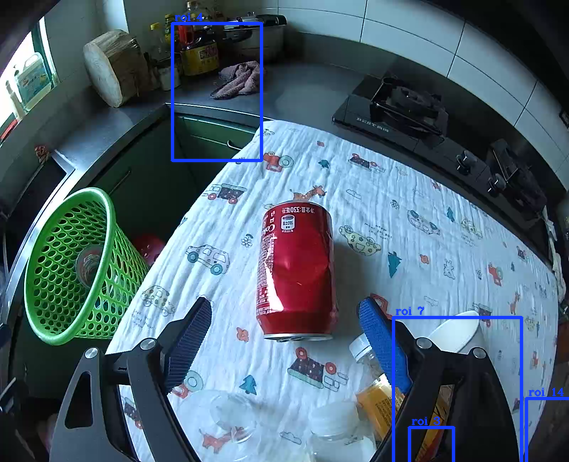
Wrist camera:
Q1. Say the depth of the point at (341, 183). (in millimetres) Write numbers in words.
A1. Two hundred seventy-five millimetres

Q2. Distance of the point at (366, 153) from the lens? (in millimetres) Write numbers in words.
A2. Three hundred twelve millimetres

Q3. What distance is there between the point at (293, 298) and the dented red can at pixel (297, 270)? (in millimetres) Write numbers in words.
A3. Twenty-one millimetres

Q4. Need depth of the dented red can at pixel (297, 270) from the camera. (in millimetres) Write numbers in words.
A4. One hundred fifty-four millimetres

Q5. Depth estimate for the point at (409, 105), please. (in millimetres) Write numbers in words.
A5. Three hundred ninety-three millimetres

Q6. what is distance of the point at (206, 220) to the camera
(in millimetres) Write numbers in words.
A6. Two hundred forty-five millimetres

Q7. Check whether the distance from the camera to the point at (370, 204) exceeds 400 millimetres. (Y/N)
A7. N

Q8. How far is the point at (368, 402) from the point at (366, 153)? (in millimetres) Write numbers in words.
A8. Three hundred thirty millimetres

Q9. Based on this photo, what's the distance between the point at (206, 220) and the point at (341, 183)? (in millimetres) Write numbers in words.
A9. One hundred seventy-eight millimetres

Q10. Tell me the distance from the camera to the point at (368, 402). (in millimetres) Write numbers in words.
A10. One hundred twenty millimetres

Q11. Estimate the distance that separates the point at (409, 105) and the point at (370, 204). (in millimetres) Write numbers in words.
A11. Three hundred seventy-three millimetres

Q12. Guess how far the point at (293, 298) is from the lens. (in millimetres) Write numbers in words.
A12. One hundred forty-five millimetres

